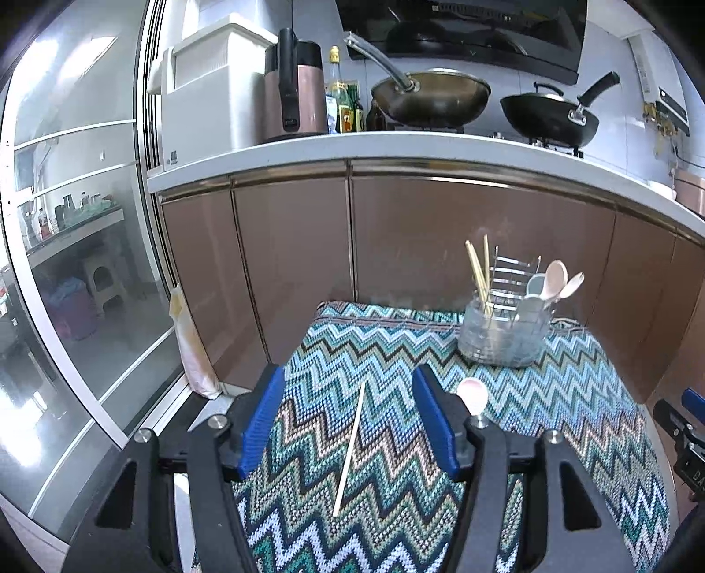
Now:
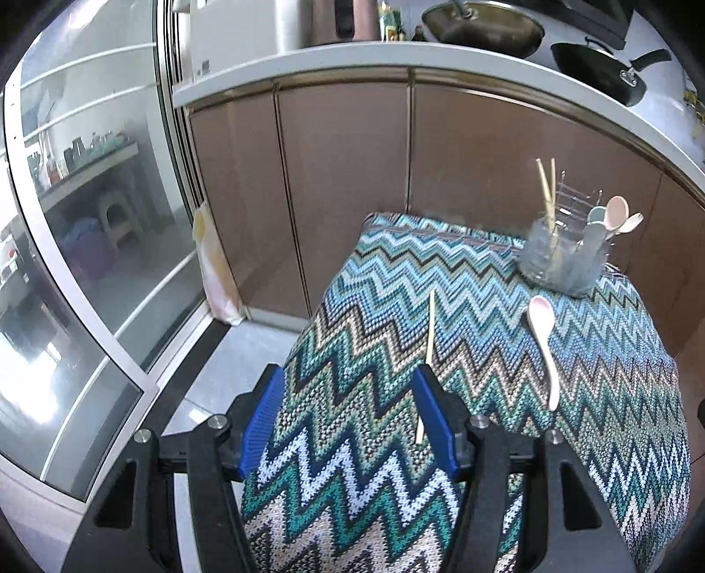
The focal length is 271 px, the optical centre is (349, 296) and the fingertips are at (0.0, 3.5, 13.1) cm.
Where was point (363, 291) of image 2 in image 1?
[299, 385]
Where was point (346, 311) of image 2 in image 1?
[282, 407]
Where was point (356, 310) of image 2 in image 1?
[291, 404]
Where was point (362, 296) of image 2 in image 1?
[298, 391]
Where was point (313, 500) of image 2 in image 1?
[286, 566]
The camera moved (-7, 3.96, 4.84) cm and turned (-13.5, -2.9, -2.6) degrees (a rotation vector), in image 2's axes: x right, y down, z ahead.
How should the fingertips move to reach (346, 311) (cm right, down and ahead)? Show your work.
Match in image 1: (282, 407)
Lens distortion: too large to triangulate
Estimated depth ≈ 30.1 cm
Right of the camera = (x - centre x) × depth / focal length = (346 - 349) × 30.1 / 271 = -0.3 cm
Down from the camera = (y - centre y) × depth / focal length = (311 - 296) × 30.1 / 271 = 1.7 cm
From the fingertips = (right, down, depth) - fingertips = (-0.3, 1.7, 30.1) - (0.0, 3.5, 13.1) = (-0.3, -1.8, 17.0) cm
Between the fingers? no
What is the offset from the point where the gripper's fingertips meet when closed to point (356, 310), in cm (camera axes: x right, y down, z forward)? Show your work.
Match in image 1: (291, 404)
Lens distortion: too large to triangulate
Estimated depth ≈ 30.3 cm
Right of the camera = (x - centre x) × depth / focal length = (356 - 349) × 30.3 / 271 = 0.8 cm
Down from the camera = (y - centre y) × depth / focal length = (310 - 296) × 30.3 / 271 = 1.6 cm
From the fingertips = (right, down, depth) - fingertips = (0.8, 1.6, 30.3) - (0.0, 3.5, 13.1) = (0.8, -1.9, 17.2) cm
Between the fingers? no
